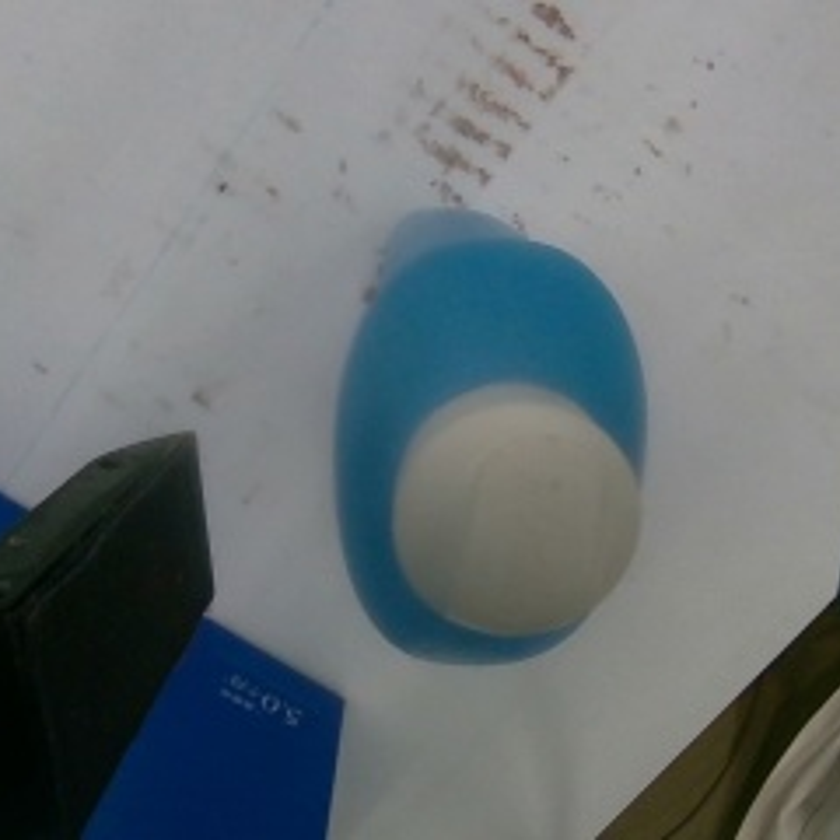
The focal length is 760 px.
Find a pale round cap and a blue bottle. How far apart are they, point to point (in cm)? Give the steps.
Pale round cap: pixel (516, 488), depth ~ 9.1 cm
Blue bottle: pixel (491, 393), depth ~ 10.2 cm
Offset across the image ~ 1.2 cm
Depth offset = 10.2 - 9.1 = 1.1 cm
Total distance = sqrt(offset across the image**2 + depth offset**2) = sqrt(1.2**2 + 1.1**2) = 1.6 cm
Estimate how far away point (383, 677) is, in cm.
31.8
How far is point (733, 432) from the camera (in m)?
0.299
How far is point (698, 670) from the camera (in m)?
0.328
